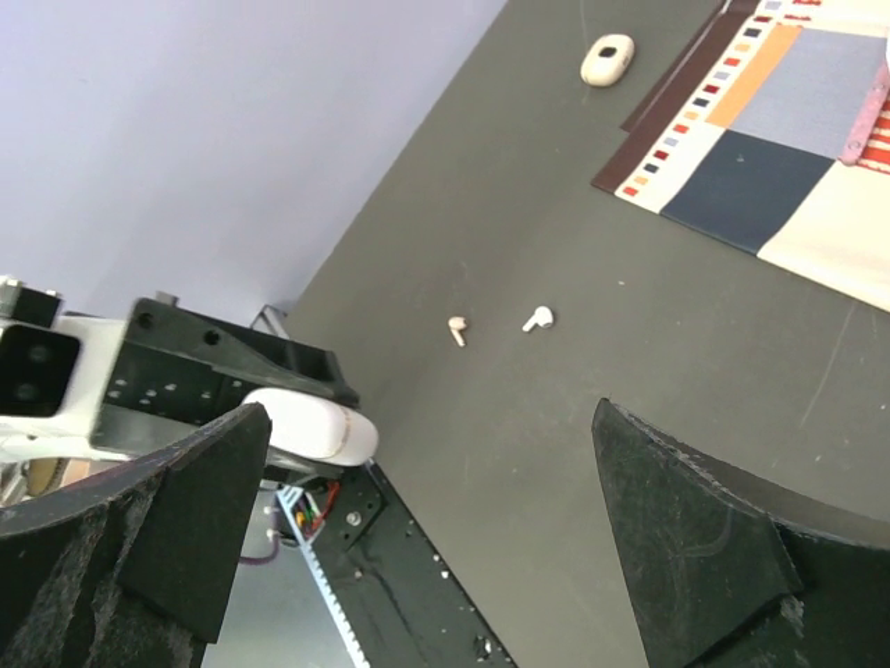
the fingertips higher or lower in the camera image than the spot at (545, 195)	lower
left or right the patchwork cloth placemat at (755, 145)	right
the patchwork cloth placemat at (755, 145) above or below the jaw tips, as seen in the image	above
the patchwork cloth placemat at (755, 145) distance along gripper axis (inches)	12.4
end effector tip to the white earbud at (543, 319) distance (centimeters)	36.0
